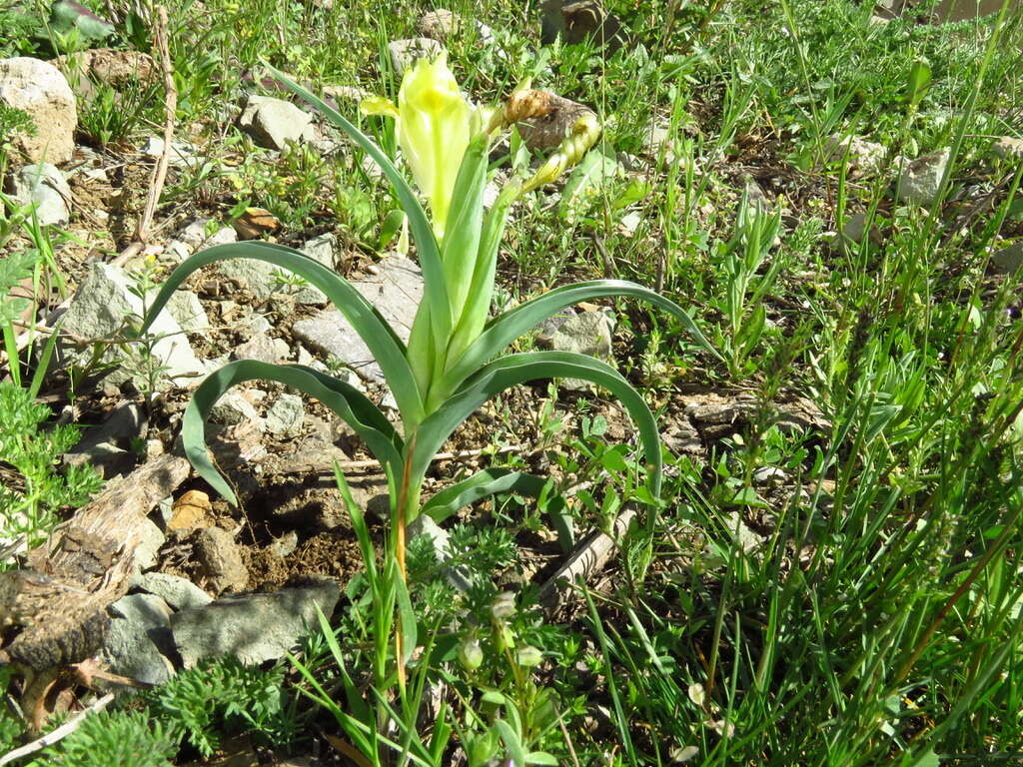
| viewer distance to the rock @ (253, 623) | 0.595 m |
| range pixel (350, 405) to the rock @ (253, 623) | 0.128 m |
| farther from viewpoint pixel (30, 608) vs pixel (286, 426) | pixel (286, 426) |
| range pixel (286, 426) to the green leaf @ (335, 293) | 0.157 m |
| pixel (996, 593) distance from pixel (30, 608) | 0.459 m |
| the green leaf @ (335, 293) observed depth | 0.614 m |
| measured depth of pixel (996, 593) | 0.590 m |
